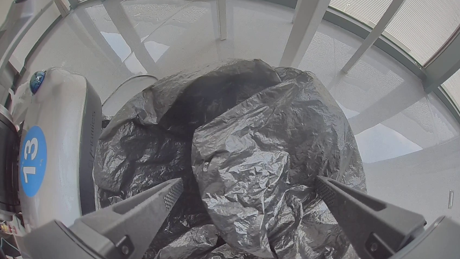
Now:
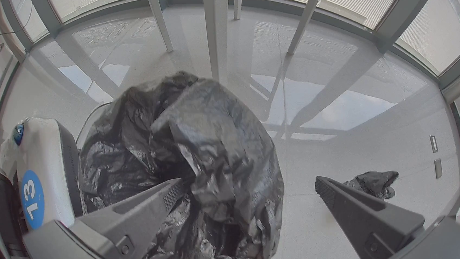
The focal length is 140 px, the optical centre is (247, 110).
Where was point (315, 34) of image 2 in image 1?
[368, 58]
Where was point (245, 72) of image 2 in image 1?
hidden
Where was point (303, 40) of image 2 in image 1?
[357, 61]
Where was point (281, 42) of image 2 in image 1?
[336, 58]
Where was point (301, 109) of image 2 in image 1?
hidden
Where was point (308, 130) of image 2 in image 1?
hidden
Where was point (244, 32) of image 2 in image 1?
hidden
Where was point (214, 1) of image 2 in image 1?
out of view
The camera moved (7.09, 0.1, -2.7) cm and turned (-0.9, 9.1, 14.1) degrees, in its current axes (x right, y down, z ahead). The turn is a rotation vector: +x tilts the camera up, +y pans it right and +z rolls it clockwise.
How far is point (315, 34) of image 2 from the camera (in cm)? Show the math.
In image 1: (368, 58)
Lens distortion: too large to triangulate
Depth by eye ≈ 64.6 cm
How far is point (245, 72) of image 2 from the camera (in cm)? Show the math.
In image 1: hidden, so can't triangulate
Depth by eye ≈ 48.1 cm
